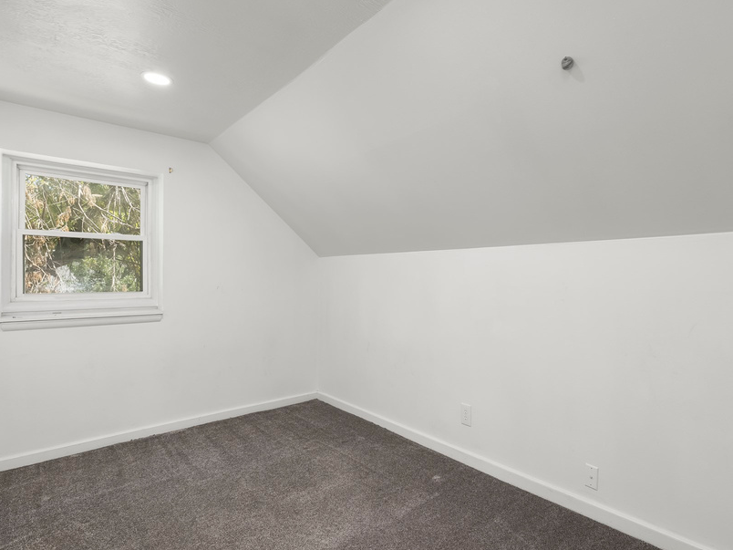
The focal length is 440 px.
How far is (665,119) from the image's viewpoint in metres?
1.44

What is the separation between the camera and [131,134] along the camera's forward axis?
3.36 meters

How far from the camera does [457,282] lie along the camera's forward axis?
2825 millimetres

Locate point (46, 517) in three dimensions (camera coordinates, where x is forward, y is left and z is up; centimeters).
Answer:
(235, 157, -121)

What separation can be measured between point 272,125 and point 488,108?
62.4 inches

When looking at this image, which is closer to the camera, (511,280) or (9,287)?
(511,280)

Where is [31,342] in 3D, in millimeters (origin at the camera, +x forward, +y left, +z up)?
(3024, 2118, -430)

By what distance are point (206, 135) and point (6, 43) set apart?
135 cm

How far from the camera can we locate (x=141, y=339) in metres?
3.40

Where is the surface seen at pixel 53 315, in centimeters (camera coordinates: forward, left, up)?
(308, 203, -26)

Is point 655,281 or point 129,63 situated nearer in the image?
point 655,281

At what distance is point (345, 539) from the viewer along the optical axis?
6.63ft

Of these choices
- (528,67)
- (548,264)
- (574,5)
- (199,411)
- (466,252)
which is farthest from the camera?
(199,411)

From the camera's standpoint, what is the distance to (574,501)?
215 centimetres

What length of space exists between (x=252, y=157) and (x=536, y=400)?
8.59 ft

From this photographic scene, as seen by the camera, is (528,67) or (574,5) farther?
(528,67)

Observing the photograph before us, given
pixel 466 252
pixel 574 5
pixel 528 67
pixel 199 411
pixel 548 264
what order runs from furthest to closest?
pixel 199 411 > pixel 466 252 > pixel 548 264 > pixel 528 67 > pixel 574 5

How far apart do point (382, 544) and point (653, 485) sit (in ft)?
4.04

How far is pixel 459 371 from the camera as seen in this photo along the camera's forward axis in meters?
2.82

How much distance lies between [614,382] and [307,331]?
2.80m

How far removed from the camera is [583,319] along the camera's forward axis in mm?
2118

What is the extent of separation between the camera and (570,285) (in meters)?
2.18

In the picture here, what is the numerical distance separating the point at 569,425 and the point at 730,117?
1.56m
